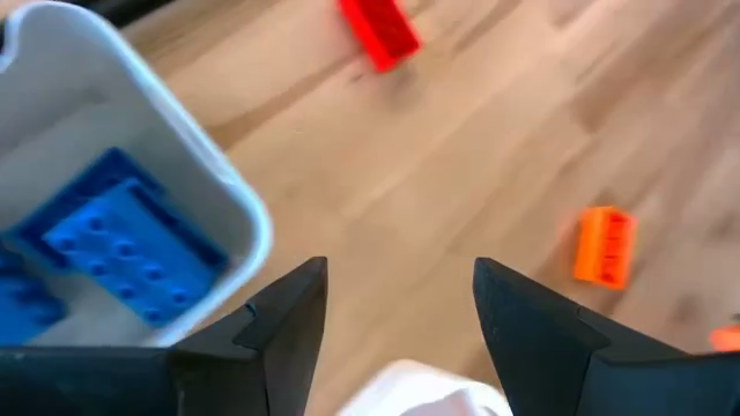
In pixel coordinates where y counts downward from the top row, which of the red block at [382, 27] or the orange block at [607, 224] has the larger y value? The orange block.
Looking from the camera, should the label 'the orange block at [607, 224] is on the left of the red block at [382, 27]' be rejected? Yes.
Starting above the red block at [382, 27], does the gripper need to move left in the image to reach the blue block at [113, 240]? Yes.
Which direction, right or left, do you sweep the orange block at [607, 224] to get it farther from the gripper, as the camera sees it? Right.
Would the lens need a shorter focus distance for the orange block at [607, 224] than for the blue block at [113, 240]? No.
Suppose one were moved onto the camera's line of sight to the other, both keeping their distances. Which of the red block at [382, 27] or the blue block at [113, 240] would be blocked? The red block.
